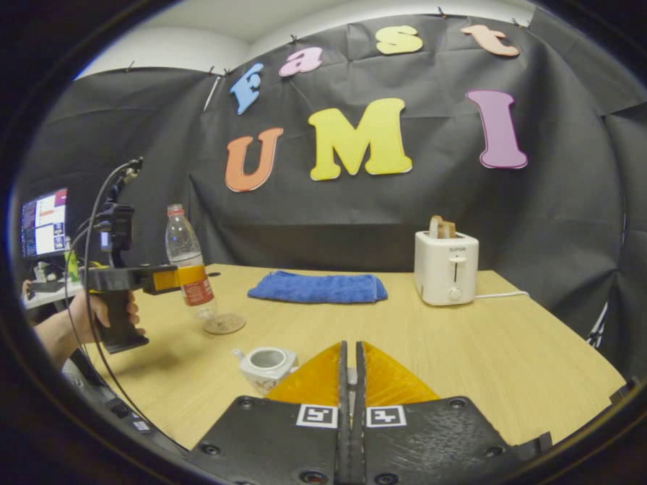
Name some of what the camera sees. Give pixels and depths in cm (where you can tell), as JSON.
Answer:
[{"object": "teapot", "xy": [265, 366]}, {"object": "tabletop", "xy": [469, 353], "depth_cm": 27.3}, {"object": "blue towel", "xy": [318, 287], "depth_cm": 61.7}, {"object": "coaster", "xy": [224, 323], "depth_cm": 44.0}, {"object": "toaster", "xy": [447, 268], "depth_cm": 44.6}]

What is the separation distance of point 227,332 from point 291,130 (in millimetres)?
889

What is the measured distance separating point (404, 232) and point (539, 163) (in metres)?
0.529

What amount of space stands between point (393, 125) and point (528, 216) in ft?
1.793

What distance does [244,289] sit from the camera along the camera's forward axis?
68.4 cm

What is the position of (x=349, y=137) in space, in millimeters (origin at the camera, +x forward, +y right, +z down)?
(766, 81, -425)

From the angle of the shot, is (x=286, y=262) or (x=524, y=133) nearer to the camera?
(x=524, y=133)

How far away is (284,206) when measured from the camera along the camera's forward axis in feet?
3.073

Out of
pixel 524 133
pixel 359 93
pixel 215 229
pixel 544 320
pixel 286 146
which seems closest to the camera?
pixel 544 320

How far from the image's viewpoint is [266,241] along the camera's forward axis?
3.298 feet

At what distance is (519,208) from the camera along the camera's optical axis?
532 millimetres

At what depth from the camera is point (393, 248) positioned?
0.753m

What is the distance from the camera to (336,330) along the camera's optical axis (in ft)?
1.352

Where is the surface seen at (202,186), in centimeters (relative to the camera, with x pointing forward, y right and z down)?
(115.8, -67.0, -35.7)

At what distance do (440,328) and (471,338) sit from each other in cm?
6.6

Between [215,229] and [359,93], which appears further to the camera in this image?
[215,229]

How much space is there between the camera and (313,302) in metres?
0.555

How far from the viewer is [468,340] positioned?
0.310 m
